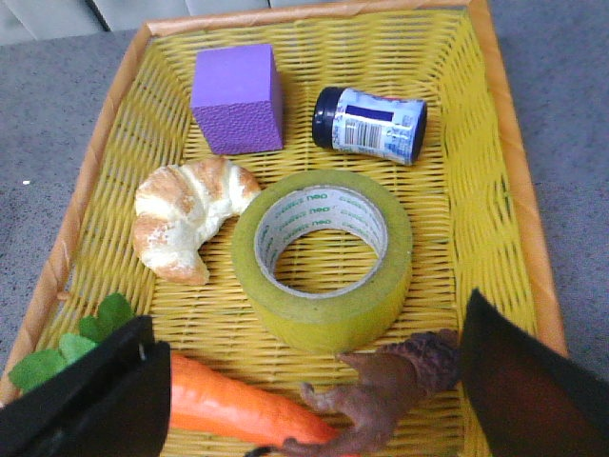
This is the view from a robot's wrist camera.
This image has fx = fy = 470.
- Edge to edge, how wide is the blue label?
- About 4.0 cm.
- What's the camera depth reading for the tape?
- About 34.0 cm.
- Could you tell me how long the blue label is in the real world?
- About 5.8 cm.
- What distance separates the brown toy from the camera?
- About 24.2 cm.
- Which of the croissant or the carrot is the shorter distance from the camera?
- The carrot.
